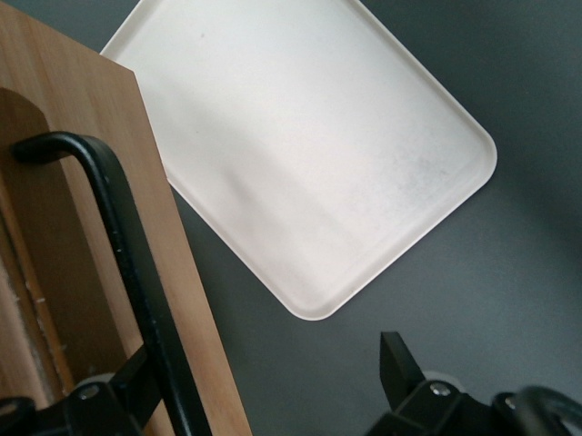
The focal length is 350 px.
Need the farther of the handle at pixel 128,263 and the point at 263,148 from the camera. the point at 263,148
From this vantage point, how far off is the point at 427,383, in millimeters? 100 mm
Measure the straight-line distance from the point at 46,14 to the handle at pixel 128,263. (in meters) 0.44 m
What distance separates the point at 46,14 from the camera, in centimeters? 40 cm
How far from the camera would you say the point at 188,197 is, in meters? 0.40 m
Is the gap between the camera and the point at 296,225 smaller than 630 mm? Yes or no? yes
